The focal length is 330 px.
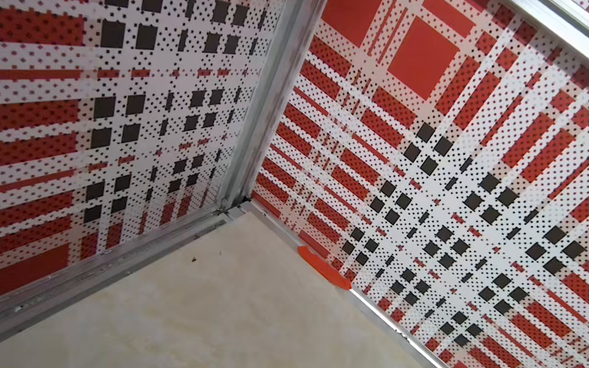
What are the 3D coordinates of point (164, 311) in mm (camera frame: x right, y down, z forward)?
(-146, 141, 417)

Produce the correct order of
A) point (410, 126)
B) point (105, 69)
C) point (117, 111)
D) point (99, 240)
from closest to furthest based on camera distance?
point (105, 69)
point (117, 111)
point (410, 126)
point (99, 240)

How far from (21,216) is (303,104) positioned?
34.9 centimetres

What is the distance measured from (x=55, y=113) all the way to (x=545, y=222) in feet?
1.795

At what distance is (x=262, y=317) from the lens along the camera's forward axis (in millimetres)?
451

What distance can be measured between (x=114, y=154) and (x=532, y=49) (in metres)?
0.484

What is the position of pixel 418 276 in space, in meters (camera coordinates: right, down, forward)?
(0.212, 0.146, 0.520)

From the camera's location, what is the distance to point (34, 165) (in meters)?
0.360

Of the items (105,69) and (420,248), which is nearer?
(105,69)

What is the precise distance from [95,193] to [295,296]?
271mm

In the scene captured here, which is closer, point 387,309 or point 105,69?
point 105,69

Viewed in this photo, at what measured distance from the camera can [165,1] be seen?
35.5cm

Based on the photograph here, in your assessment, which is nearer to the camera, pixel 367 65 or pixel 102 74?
pixel 102 74

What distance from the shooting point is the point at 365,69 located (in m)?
0.470

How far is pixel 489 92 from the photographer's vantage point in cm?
38.6

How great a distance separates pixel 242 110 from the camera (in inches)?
21.65

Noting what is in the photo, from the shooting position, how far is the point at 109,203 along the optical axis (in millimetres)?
460

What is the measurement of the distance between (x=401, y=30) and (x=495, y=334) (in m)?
0.459

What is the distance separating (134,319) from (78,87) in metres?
0.224

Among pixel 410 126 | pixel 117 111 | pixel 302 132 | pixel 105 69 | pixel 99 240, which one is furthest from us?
pixel 302 132

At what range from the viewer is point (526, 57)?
1.159 ft

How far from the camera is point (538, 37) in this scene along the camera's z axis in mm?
342

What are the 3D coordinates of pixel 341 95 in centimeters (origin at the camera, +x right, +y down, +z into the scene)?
(7.6, -12.1, 50.3)
